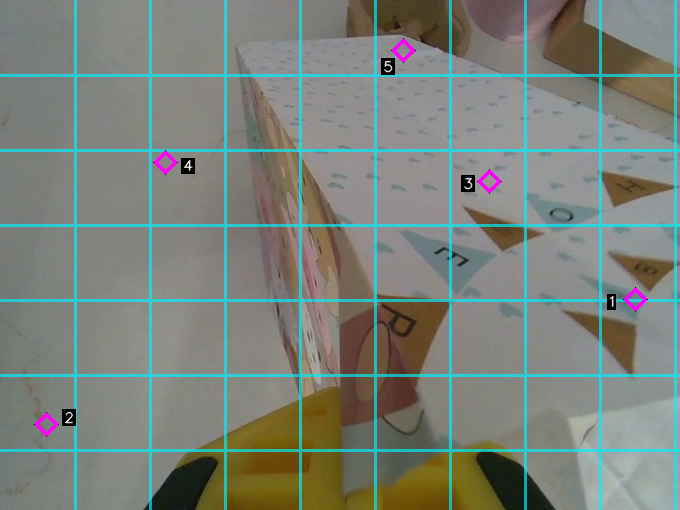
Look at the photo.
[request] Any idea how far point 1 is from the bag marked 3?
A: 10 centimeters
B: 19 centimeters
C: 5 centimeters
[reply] C
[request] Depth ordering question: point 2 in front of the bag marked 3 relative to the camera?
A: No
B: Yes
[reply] A
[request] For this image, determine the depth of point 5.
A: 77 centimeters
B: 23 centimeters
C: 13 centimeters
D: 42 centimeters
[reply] B
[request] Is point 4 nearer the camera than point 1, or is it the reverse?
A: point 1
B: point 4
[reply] A
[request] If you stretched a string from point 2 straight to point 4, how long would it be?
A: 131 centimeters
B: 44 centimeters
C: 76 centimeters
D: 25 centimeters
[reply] D
